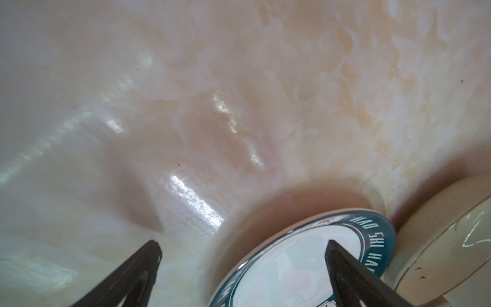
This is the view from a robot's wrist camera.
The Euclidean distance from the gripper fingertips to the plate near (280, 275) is 3.4in.
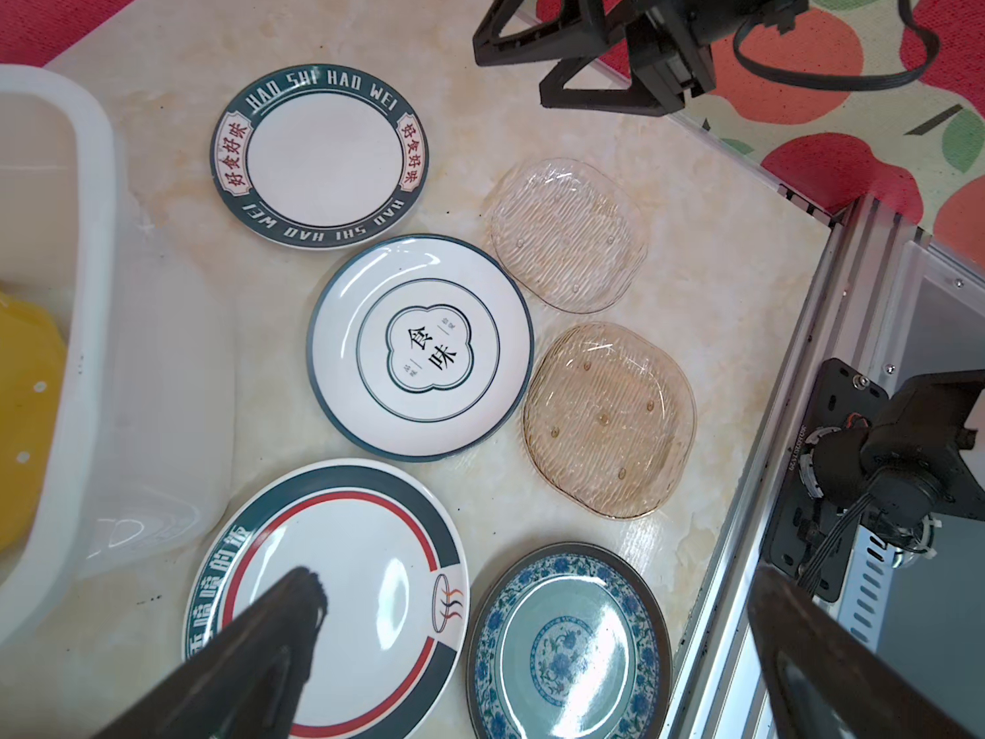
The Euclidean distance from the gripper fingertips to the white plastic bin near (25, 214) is 14.5in.
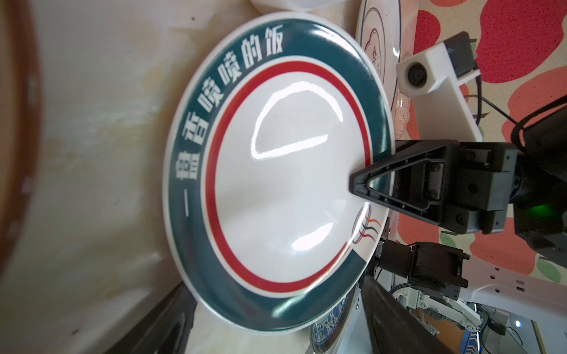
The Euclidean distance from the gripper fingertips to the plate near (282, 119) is 3.3in.
